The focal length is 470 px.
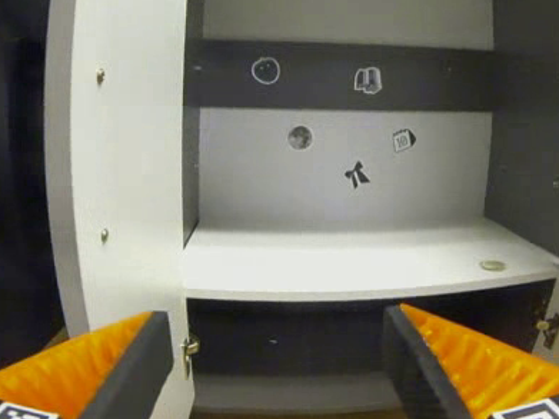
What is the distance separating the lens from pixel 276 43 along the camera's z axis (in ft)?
2.251

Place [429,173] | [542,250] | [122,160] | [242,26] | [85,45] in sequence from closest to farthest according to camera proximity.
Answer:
1. [85,45]
2. [122,160]
3. [542,250]
4. [242,26]
5. [429,173]

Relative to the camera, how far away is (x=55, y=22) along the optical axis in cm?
18.0

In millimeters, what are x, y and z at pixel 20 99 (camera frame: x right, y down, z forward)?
(-555, -235, 839)

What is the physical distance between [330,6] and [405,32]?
0.448 feet

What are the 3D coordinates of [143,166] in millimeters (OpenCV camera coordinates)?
(-101, -33, 328)

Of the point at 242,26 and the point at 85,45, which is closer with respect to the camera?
the point at 85,45

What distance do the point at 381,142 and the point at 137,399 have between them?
68.2 centimetres

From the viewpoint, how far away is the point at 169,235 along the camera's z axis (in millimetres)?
420

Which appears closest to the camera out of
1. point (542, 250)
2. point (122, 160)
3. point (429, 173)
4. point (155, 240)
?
point (122, 160)

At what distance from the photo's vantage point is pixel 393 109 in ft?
2.378

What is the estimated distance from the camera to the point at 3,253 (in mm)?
916

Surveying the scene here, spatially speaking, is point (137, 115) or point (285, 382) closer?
point (137, 115)

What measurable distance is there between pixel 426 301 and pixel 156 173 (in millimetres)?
610

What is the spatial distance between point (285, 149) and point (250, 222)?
15.0cm

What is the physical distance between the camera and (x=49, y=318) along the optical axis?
98.4cm

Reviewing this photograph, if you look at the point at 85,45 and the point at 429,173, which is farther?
the point at 429,173

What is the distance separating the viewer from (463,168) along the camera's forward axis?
0.763m

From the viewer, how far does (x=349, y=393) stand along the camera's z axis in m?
0.584

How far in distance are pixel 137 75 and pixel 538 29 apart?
0.577 meters

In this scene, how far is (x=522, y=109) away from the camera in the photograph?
2.054 ft

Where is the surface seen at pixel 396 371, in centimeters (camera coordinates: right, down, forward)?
(3.7, 6.3, 14.1)

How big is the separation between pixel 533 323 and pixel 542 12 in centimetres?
51.0
